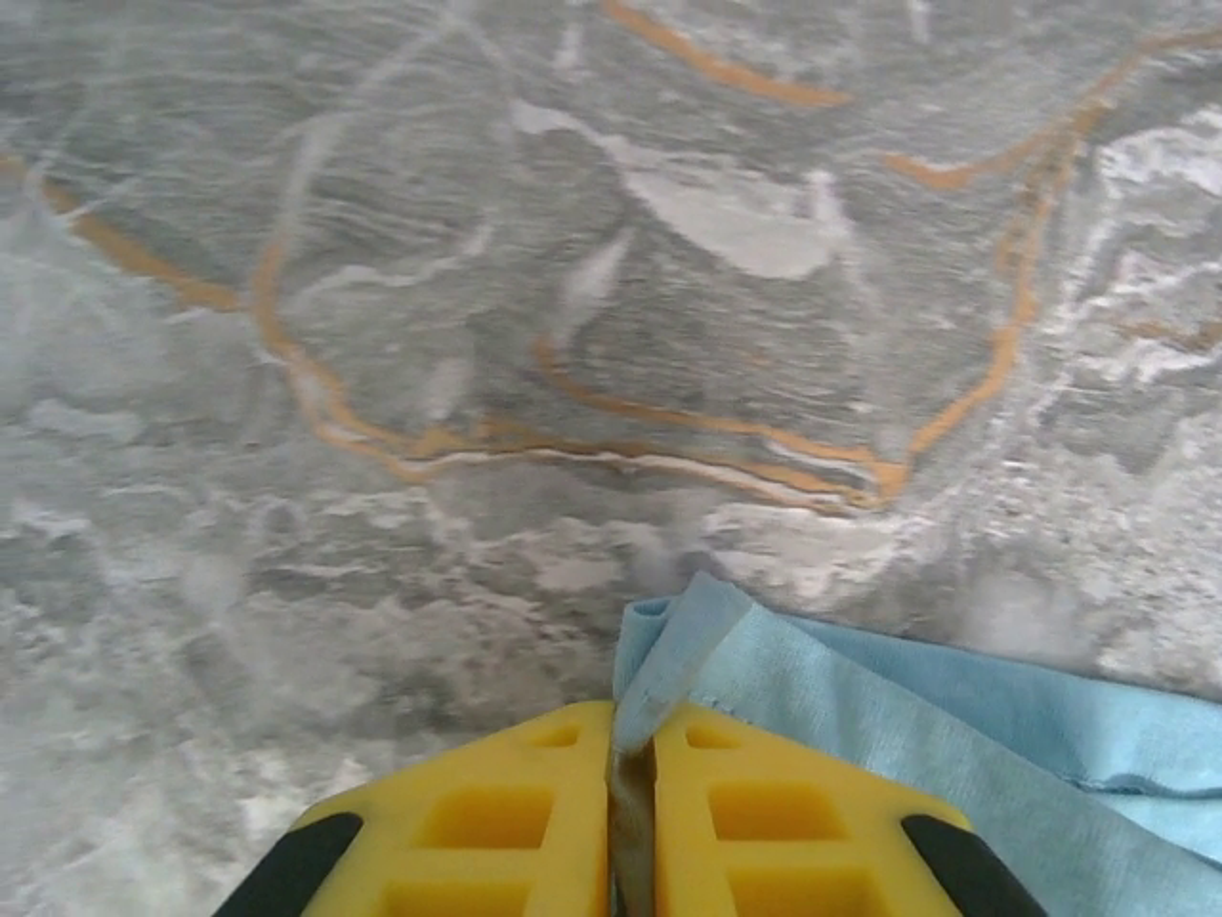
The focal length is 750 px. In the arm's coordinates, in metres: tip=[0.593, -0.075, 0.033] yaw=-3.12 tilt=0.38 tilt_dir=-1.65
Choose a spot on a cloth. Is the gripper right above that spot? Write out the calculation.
Cloth: pixel (1089, 782)
Spot straight below the gripper: (628, 719)
Error right in the image: about 0.062 m
Error up in the image: about -0.009 m
Image right, in the arm's axes = (cos(yaw), sin(yaw)) = (cos(-3.12), sin(-3.12)) = (-1.000, -0.022)
Image up, in the arm's axes = (-sin(yaw), cos(yaw)) = (0.022, -1.000)
Move = error right * image right + error up * image up = 0.062 * (-1.000, -0.022) + (-0.009) * (0.022, -1.000) = (-0.062, 0.008) m
Target = tip + move = (0.593, -0.075) + (-0.062, 0.008) = (0.531, -0.067) m
Length of the move = sqrt((-0.062)^2 + 0.008^2) = 0.063 m
Lined up (within 0.02 m)? 0.063 >= 0.02, so no
